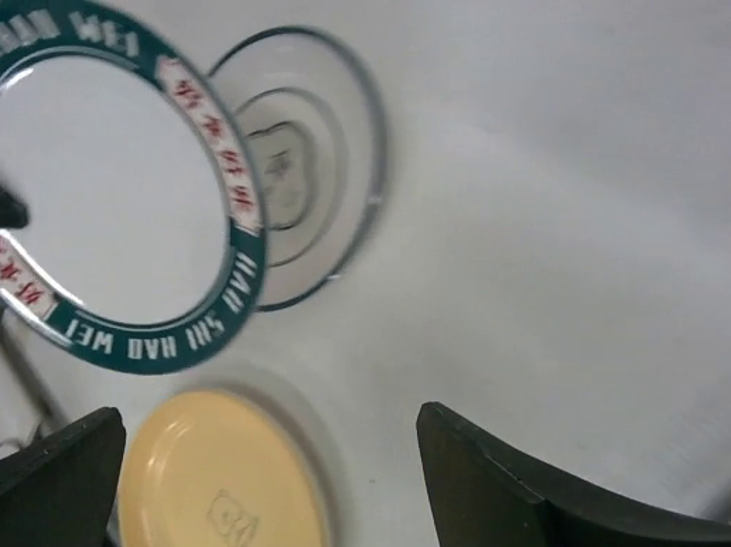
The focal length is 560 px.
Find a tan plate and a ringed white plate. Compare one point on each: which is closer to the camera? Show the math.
Tan plate: pixel (222, 516), depth ≈ 42.3 cm
Ringed white plate: pixel (304, 98), depth ≈ 35.7 cm
Compare the depths: 35.7 < 42.3
Closer to the camera: ringed white plate
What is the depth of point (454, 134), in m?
0.301
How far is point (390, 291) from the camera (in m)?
0.332
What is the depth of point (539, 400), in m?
0.283
